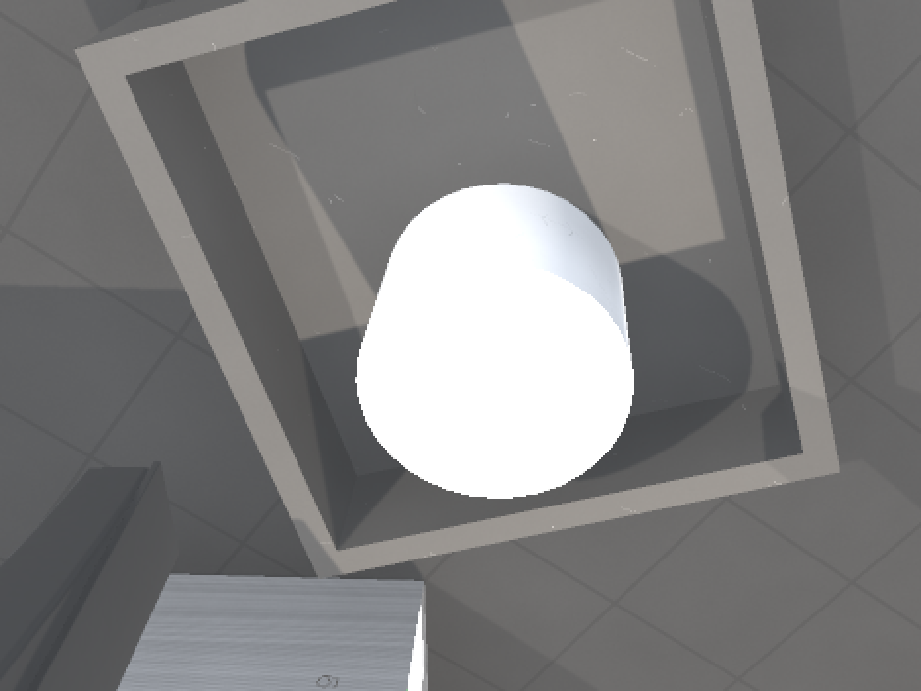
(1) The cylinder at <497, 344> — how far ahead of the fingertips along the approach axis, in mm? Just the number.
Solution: 86
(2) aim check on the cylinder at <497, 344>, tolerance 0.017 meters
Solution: no
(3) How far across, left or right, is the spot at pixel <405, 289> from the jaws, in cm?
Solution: left: 3.2
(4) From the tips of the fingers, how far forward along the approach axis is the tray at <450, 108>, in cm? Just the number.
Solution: 12.4
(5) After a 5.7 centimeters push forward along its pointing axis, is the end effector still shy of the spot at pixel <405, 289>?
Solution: yes
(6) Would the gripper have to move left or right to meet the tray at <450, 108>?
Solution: left
